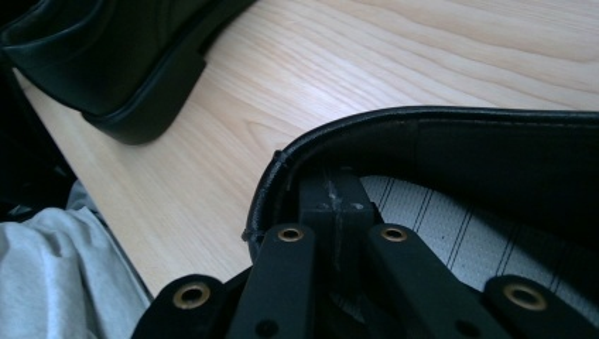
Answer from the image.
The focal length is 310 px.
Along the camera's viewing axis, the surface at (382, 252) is 2.6in out.
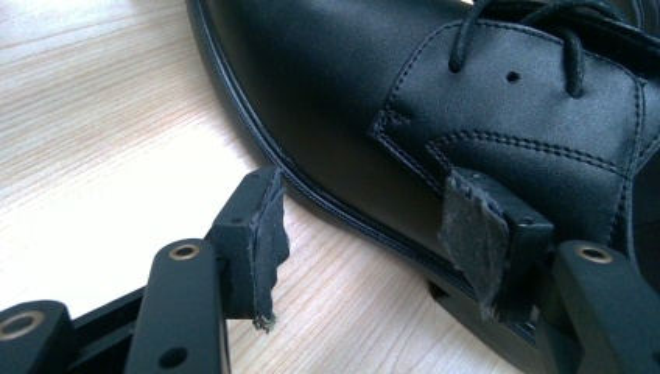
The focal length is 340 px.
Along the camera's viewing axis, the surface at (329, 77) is 4.9in out.
